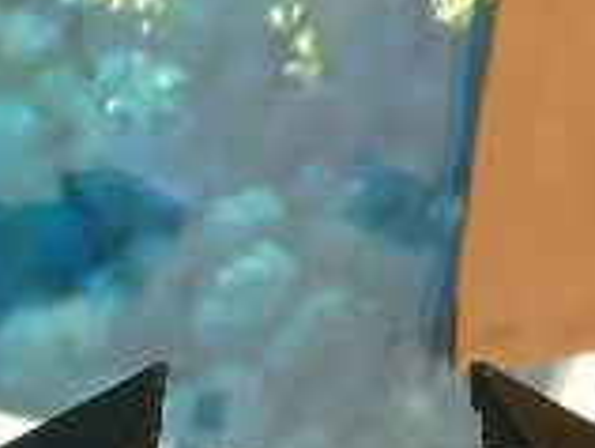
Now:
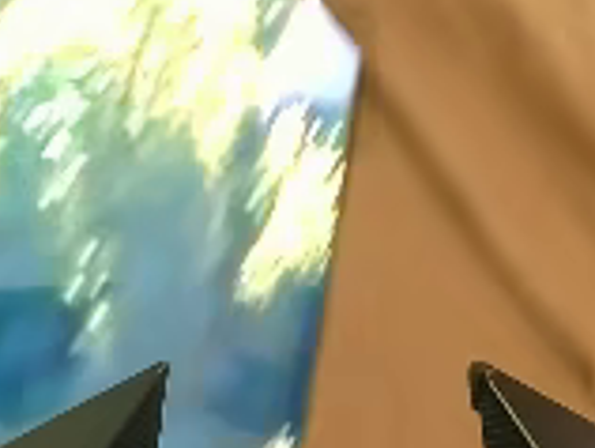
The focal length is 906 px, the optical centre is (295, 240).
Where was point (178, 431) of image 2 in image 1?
[360, 66]
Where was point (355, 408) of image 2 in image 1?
[529, 53]
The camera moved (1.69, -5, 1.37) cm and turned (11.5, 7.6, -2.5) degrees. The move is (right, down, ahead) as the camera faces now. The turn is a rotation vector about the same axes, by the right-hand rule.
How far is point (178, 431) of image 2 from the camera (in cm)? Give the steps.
Match in image 1: (360, 66)
Lens distortion: small
Without the rotation = (360, 66) rotated by (-11.5, -7.6, 2.5) degrees = (243, 251)
Disparity in y = 251 - 431 = -180 px
Pixels from centre = 251 - 240 = 11 px
Depth = (focal length × move down - pixels from centre × move ahead) / disparity = (906 × (-5) - 11 × 1.37) / (-180) = (-4530 - 15.07) / (-180) = -4545.07 / (-180) = 25.3 cm
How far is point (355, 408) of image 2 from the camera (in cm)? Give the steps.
Match in image 1: (529, 53)
Lens distortion: small
Without the rotation = (529, 53) rotated by (-11.5, -7.6, 2.5) degrees = (404, 247)
Disparity in y = 247 - 408 = -161 px
Pixels from centre = 247 - 240 = 7 px
Depth = (focal length × move down - pixels from centre × move ahead) / disparity = (906 × (-5) - 7 × 1.37) / (-161) = (-4530 - 9.59) / (-161) = -4539.59 / (-161) = 28.2 cm
